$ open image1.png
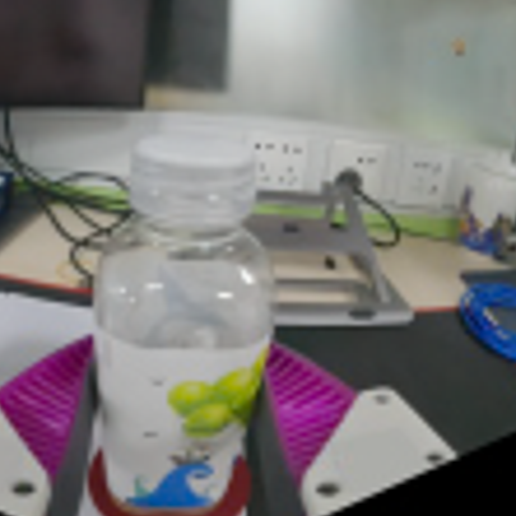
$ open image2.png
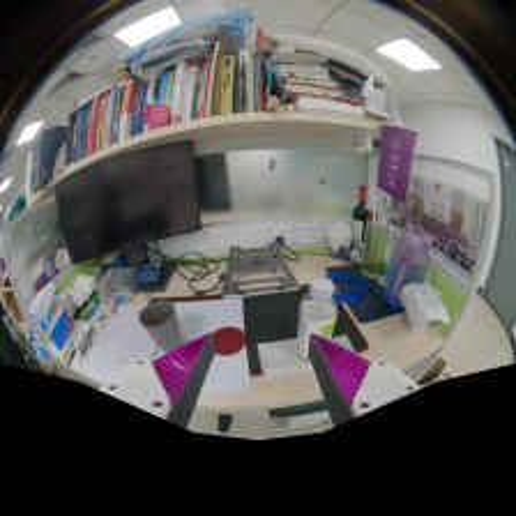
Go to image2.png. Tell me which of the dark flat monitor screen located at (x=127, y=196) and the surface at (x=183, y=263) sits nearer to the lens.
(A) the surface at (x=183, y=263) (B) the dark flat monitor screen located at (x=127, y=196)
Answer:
B
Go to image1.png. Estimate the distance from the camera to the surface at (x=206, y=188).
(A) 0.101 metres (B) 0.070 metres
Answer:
A
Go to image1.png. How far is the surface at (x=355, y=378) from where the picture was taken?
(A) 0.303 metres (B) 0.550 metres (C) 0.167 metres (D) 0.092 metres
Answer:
A
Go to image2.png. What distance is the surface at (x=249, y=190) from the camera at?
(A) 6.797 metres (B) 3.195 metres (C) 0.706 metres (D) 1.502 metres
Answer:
C
